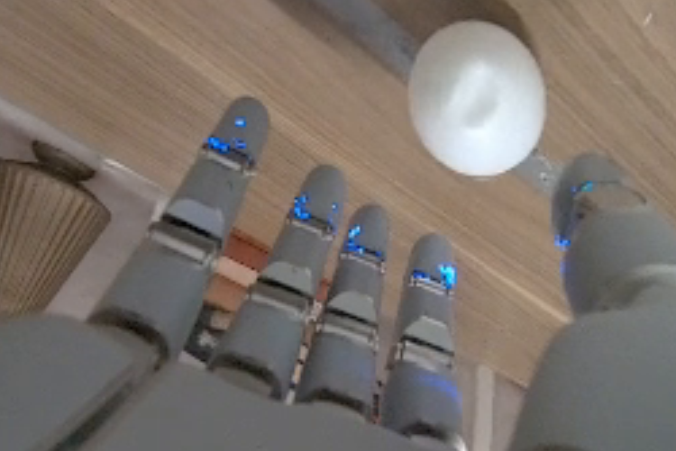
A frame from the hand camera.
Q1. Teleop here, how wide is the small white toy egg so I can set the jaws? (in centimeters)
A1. 4.3

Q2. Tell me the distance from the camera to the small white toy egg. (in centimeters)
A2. 18.3

